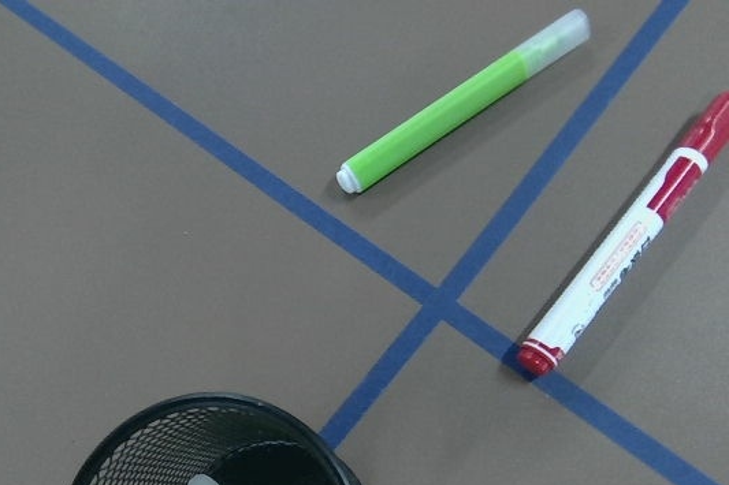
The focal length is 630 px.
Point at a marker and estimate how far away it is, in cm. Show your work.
Pixel: (557, 331)
Opposite edges: (616, 222), (645, 245)
Apparent span = √((645 − 616)² + (245 − 222)²) = 37 px
True span ≈ 1.4 cm
Distance = focal length × true span ÷ apparent span = 630 × 1.4 ÷ 37 = 23.8 cm
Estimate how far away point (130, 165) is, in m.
0.325
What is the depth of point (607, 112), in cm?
28.5
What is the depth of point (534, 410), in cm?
25.8
